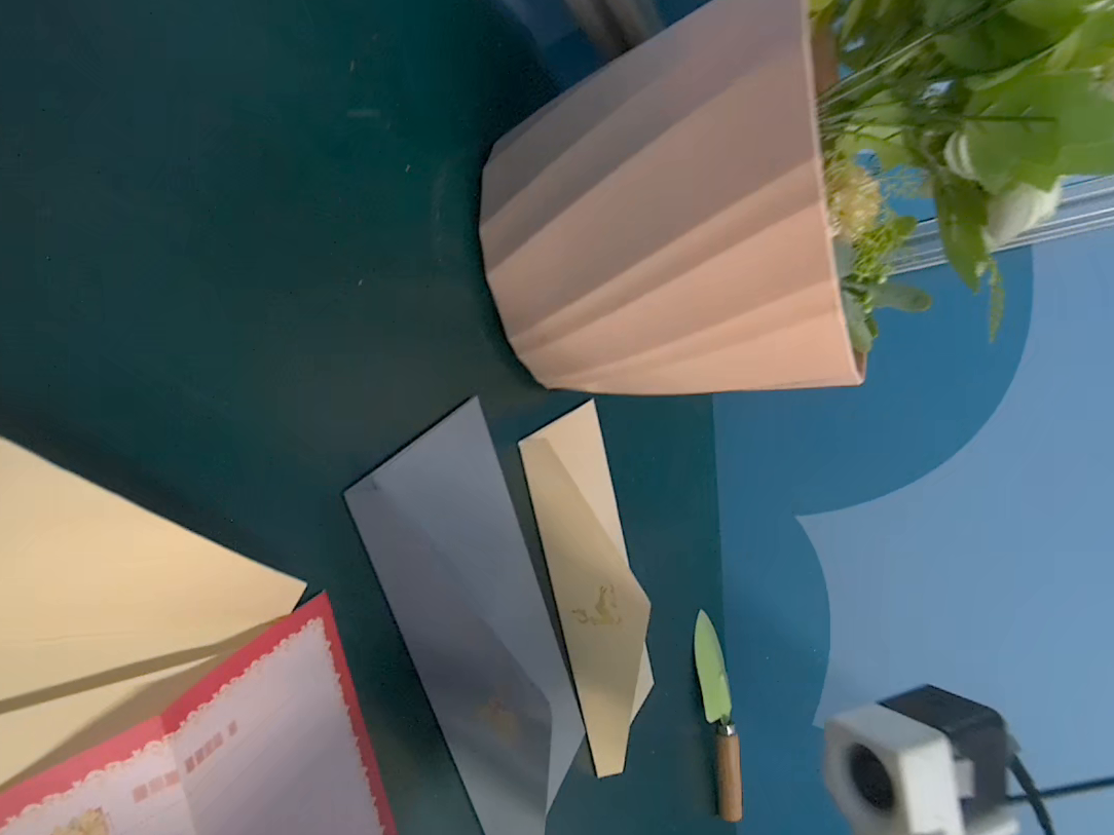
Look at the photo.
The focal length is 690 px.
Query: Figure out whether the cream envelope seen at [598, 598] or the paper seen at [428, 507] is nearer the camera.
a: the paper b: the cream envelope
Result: a
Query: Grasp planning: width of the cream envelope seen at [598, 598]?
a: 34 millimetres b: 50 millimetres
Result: b
